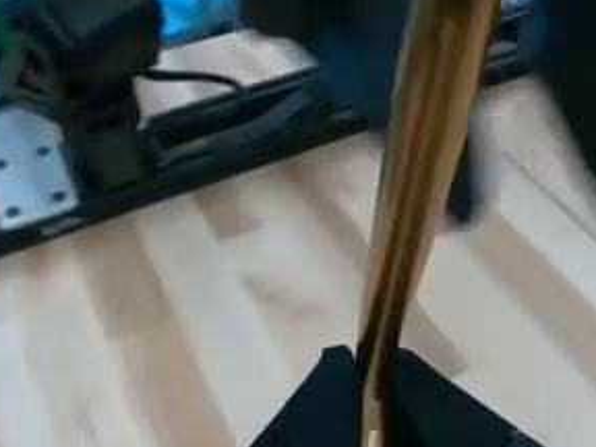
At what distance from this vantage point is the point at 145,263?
0.427 m

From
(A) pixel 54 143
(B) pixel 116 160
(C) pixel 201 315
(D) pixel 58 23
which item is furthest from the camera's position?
(A) pixel 54 143

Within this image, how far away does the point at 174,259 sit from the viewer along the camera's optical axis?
0.429 meters

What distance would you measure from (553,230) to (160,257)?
0.837 ft

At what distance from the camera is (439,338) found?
0.377 m

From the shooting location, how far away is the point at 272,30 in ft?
0.467

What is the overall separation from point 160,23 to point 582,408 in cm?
32.4

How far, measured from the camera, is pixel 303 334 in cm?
38.3

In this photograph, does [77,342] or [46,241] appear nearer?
[77,342]

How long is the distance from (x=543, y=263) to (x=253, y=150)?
21.2 centimetres

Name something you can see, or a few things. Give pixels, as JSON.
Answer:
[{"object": "thin gold utensil", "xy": [427, 174]}]

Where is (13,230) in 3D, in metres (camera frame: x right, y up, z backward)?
(-0.183, -0.005, -0.433)

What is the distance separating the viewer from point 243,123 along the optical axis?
0.511 m

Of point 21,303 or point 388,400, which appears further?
point 21,303

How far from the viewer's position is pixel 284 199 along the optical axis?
1.527 feet

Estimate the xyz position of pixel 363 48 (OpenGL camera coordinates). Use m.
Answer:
(0.011, 0.030, -0.118)

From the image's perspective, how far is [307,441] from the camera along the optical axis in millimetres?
71

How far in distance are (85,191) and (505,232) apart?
27.8 cm
